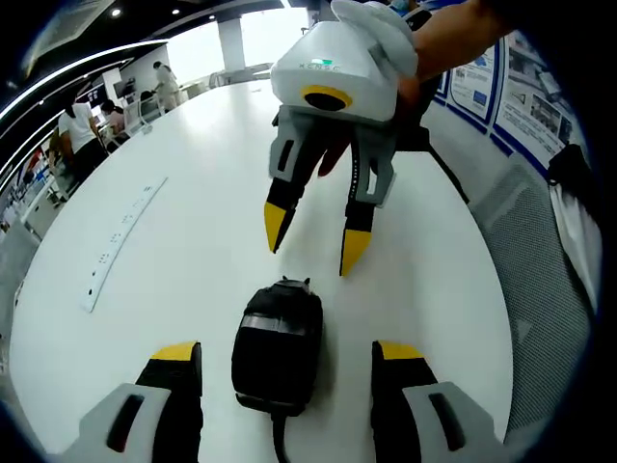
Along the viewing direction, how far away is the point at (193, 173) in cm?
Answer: That's 33.8 centimetres.
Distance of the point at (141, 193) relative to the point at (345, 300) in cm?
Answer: The distance is about 41.4 centimetres.
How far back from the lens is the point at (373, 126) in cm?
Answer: It's roughly 12.3 centimetres from the lens.
